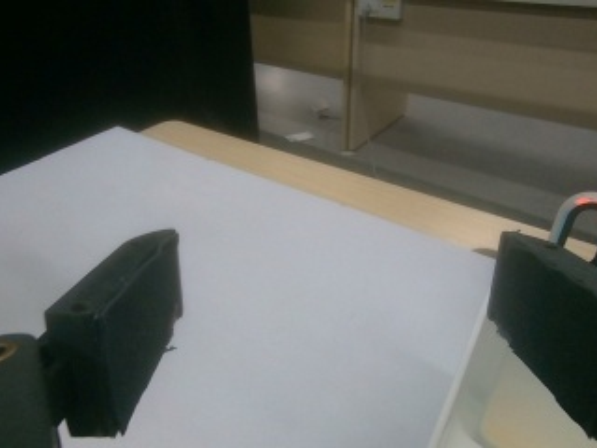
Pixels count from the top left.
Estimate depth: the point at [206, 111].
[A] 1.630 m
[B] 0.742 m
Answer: A
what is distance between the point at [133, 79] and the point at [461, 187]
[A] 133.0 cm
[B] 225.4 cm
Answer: A
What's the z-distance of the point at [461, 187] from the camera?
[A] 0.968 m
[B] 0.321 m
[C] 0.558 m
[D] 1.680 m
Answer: D
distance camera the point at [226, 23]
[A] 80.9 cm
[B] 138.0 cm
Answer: B
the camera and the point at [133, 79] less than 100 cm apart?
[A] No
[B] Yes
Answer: A
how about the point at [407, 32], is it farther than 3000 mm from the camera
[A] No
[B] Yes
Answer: A
